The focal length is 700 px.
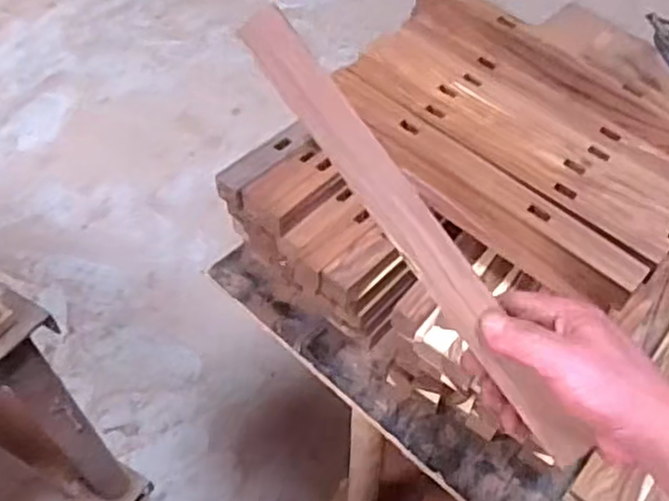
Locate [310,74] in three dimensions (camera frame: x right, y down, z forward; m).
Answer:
(-0.013, -0.106, 0.426)

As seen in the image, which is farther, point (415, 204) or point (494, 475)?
point (494, 475)

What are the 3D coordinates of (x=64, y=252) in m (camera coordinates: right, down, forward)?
(-0.596, 0.003, 1.672)

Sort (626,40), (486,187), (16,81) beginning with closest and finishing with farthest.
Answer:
1. (486,187)
2. (626,40)
3. (16,81)

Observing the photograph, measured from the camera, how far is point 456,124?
61.0cm

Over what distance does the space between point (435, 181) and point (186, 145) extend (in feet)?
4.645

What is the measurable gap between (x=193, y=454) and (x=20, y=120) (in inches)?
41.38

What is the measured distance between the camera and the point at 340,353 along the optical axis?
2.430 ft

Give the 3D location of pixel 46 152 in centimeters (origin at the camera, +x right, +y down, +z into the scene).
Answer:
(-72.8, -25.2, 191.3)

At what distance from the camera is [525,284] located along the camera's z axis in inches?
24.01

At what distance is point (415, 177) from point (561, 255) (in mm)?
142

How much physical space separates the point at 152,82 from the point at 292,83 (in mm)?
1713

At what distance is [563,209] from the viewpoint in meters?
0.551

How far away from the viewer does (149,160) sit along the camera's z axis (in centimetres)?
187.7

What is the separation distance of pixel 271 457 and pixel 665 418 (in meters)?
1.144

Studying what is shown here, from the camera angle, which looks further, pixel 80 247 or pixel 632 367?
pixel 80 247

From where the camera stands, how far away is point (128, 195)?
180.7 centimetres

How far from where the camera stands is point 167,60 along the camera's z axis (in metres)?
2.071

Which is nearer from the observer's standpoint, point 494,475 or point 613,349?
point 613,349

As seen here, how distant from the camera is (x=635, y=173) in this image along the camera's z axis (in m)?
0.573

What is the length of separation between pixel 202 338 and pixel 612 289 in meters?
1.131

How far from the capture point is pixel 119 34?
2.142 metres

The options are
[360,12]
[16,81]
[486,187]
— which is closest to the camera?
[486,187]
